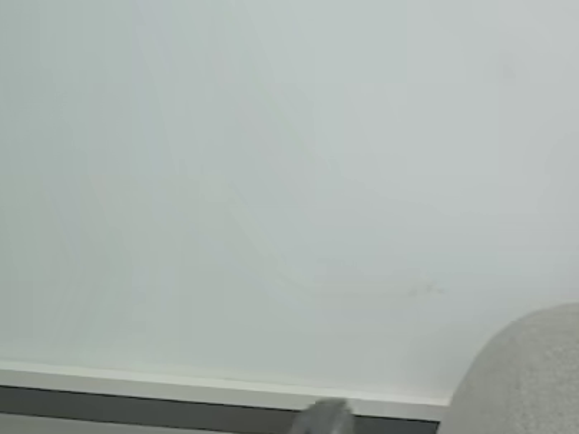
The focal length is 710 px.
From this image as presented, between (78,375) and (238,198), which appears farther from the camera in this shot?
(78,375)

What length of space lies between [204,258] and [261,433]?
0.700 feet

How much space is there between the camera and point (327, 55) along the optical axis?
2.156 ft

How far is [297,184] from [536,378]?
0.379 metres

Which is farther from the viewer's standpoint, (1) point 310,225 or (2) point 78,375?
(2) point 78,375

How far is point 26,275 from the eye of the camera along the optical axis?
0.799 m

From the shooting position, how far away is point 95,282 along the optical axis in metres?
0.788

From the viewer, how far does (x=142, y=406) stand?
32.60 inches

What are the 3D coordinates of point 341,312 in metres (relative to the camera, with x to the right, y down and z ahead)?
(0.050, 0.097, 0.744)

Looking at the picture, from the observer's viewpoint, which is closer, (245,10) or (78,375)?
(245,10)

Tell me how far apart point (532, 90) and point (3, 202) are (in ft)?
1.661

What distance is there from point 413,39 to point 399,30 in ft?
0.044

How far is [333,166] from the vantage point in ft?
2.265

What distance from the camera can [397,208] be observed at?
0.691 metres

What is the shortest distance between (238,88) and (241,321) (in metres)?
0.234

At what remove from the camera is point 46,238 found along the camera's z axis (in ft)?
2.552

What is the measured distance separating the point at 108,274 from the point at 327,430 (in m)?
0.706

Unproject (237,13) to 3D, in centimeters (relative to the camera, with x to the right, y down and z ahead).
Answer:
(-3.8, -16.4, 66.2)

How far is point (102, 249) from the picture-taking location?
770 millimetres

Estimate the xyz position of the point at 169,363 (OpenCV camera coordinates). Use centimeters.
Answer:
(-12.9, 15.9, 80.7)

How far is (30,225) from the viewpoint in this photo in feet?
2.549
